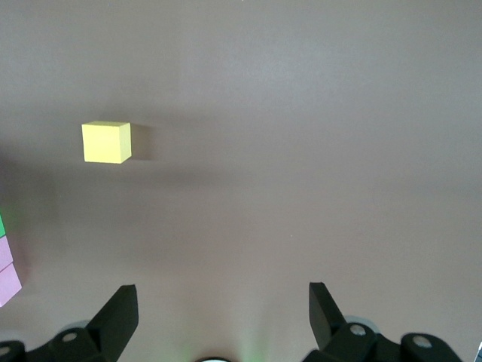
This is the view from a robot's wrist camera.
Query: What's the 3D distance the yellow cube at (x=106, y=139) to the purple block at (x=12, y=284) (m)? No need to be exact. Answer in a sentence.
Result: That's roughly 0.39 metres.
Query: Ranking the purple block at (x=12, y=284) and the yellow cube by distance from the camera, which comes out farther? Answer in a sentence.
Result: The purple block, it's more distant.
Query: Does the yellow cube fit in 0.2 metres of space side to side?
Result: yes
